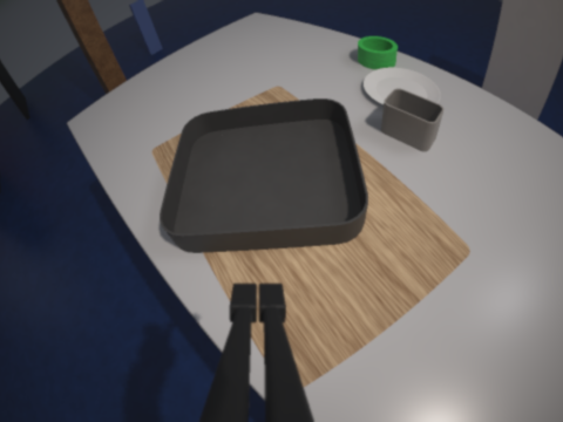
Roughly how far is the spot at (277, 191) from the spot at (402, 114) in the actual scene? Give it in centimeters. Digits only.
25.2

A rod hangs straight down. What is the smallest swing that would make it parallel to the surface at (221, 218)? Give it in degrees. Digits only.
90

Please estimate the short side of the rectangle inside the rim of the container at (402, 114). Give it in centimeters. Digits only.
5.9

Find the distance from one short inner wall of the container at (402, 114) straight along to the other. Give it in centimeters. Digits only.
9.5

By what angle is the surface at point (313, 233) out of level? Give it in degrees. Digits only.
90

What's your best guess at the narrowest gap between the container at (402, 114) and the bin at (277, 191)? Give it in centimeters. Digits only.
6.7

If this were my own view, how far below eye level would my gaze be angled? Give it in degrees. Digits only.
55

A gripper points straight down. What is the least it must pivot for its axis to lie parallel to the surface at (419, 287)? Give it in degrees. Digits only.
90

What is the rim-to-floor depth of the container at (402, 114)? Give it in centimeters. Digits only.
6.3

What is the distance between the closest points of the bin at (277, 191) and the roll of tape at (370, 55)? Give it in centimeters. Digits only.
22.9

